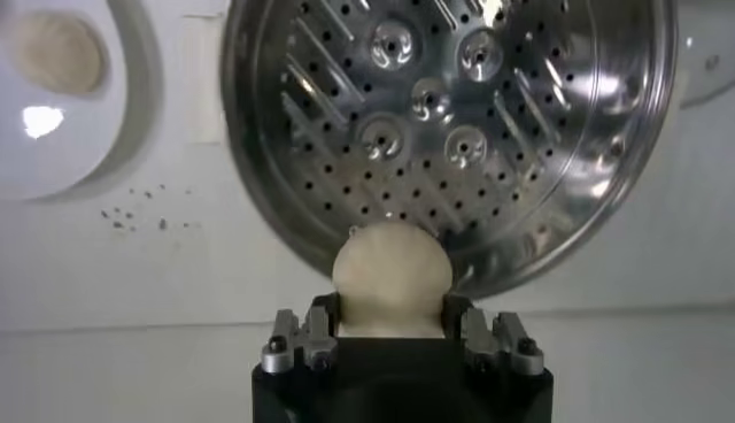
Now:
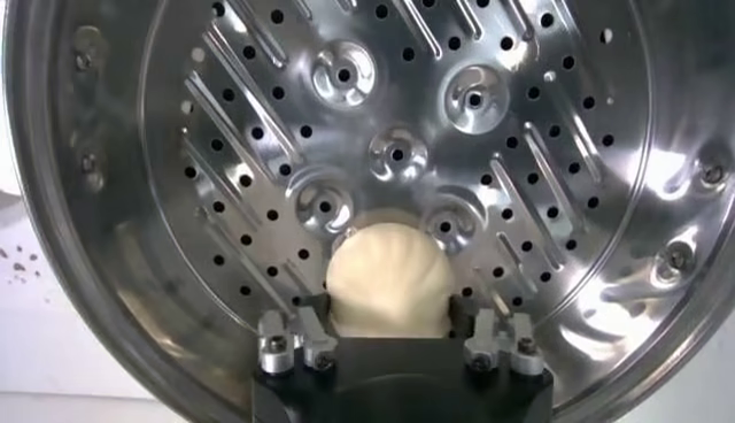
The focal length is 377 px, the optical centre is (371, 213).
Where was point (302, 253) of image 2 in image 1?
[367, 174]
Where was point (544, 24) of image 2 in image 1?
[524, 1]
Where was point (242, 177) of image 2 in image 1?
[325, 124]
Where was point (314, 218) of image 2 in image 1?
[374, 150]
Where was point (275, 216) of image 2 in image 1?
[347, 150]
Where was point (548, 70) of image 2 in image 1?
[528, 32]
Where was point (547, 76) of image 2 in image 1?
[527, 36]
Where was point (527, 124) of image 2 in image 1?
[516, 71]
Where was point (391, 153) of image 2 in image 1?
[425, 98]
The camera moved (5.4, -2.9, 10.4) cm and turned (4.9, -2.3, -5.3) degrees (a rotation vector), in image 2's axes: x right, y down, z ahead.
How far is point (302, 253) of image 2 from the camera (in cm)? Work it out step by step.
Match in image 1: (367, 174)
Lens distortion: small
Corrected for the turn = (367, 174) rotated by (-4.9, 2.3, 5.3) degrees = (384, 207)
Disparity in x = 384 - 302 = 82 px
Pixels from centre = 384 - 371 = 13 px
Depth = (focal length * move right - pixels from centre * move ahead) / disparity = (377 * 5.4 - 13 * 10.4) / 82 = (2035.8 - 135.2) / 82 = 1900.6 / 82 = 23.2 cm
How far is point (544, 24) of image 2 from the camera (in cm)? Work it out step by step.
Match in image 1: (524, 1)
Lens distortion: small
Corrected for the turn = (524, 1) rotated by (-4.9, 2.3, 5.3) degrees = (552, 53)
Disparity in y = 53 - 24 = 29 px
Pixels from centre = 53 - 213 = -160 px
Depth = (focal length * move down - pixels from centre * move ahead) / disparity = (377 * (-2.9) - (-160) * 10.4) / 29 = (-1093.3 - (-1664)) / 29 = 570.7 / 29 = 19.7 cm
